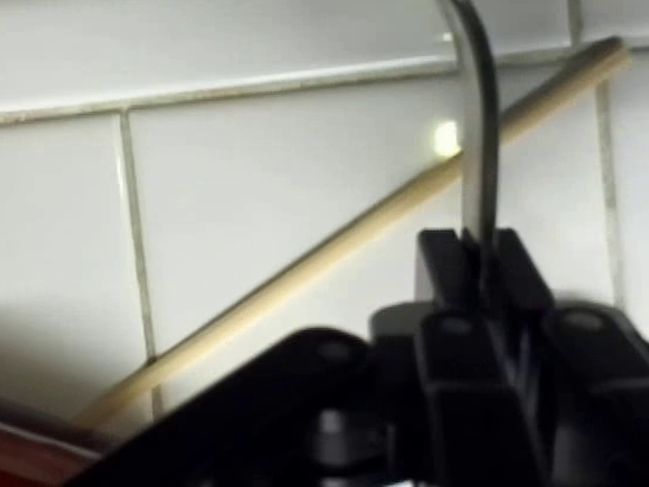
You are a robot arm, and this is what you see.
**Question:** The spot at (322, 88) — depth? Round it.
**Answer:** 20 cm

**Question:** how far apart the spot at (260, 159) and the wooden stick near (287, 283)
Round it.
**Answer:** 3 cm

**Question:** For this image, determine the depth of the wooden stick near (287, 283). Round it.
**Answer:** 21 cm

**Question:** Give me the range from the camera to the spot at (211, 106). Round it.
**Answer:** 21 cm

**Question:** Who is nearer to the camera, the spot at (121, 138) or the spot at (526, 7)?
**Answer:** the spot at (526, 7)

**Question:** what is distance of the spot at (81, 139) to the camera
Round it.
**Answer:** 22 cm

